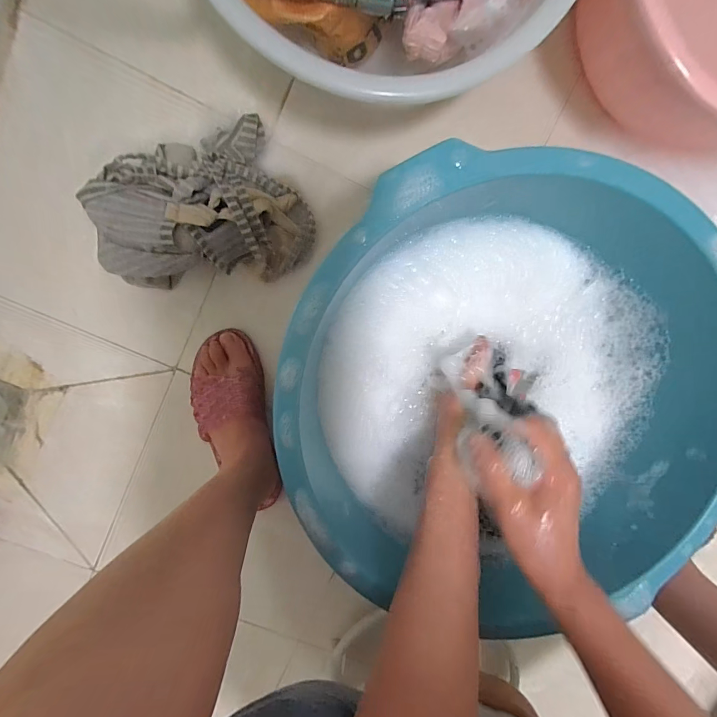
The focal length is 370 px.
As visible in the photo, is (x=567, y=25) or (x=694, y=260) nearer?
(x=694, y=260)

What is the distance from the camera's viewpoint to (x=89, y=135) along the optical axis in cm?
40.1

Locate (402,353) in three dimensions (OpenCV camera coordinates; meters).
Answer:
(0.044, -0.005, 0.368)

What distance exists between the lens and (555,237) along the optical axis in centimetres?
35.6

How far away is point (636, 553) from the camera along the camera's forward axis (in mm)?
336

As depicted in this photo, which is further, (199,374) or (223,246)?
(199,374)

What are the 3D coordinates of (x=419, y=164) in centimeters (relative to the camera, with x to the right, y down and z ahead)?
(4.2, -13.4, 25.4)

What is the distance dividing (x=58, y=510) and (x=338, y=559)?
406 millimetres

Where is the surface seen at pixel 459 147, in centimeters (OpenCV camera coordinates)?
(7.0, -14.5, 25.3)

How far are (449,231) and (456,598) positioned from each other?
301 mm

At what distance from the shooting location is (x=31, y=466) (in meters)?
0.466

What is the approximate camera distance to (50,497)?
0.469 meters

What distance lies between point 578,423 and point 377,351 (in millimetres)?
252

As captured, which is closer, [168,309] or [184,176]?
[184,176]

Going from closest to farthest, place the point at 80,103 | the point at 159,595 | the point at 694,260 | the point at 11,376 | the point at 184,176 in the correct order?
the point at 159,595 < the point at 694,260 < the point at 184,176 < the point at 80,103 < the point at 11,376

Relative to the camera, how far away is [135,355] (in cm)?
45.5

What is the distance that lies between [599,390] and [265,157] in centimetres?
46.3

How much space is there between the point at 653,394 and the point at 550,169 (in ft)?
0.857

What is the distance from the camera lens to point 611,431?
1.335 feet

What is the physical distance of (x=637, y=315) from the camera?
0.365m

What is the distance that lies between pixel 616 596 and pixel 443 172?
1.258 feet

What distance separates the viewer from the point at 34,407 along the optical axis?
456 millimetres

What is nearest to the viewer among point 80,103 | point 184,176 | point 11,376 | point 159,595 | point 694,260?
point 159,595
